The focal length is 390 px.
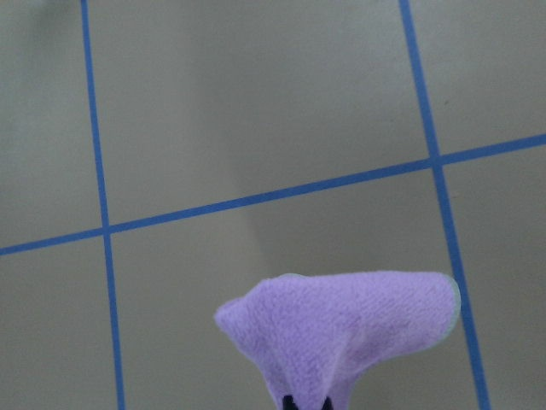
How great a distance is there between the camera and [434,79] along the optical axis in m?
0.402

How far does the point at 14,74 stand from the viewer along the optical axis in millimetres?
552

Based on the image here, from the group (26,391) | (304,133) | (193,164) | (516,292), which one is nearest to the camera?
(516,292)

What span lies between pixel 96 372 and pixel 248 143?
329mm

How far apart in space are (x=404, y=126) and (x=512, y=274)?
174 millimetres

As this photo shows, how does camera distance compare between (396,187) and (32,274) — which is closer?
(396,187)

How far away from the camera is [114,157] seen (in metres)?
0.495

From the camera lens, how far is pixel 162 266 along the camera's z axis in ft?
1.518

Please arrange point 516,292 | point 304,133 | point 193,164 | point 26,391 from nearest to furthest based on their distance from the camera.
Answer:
point 516,292 → point 304,133 → point 193,164 → point 26,391

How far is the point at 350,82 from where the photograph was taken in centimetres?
42.4

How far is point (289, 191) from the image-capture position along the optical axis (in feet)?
1.415

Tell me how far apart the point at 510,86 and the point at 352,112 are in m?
0.152

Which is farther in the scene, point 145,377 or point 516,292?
point 145,377

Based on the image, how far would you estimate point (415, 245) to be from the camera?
391mm

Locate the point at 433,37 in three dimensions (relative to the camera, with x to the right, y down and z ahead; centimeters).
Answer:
(16.4, -17.1, 40.5)

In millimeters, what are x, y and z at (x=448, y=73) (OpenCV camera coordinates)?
(176, -132, 399)

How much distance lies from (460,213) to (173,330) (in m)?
0.333

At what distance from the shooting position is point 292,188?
43.0 centimetres

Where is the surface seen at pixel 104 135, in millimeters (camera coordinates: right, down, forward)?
(-216, -87, 502)

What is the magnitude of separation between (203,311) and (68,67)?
0.371m

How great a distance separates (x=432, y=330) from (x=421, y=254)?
8.33 inches

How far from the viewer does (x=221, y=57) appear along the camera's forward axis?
1.535 ft
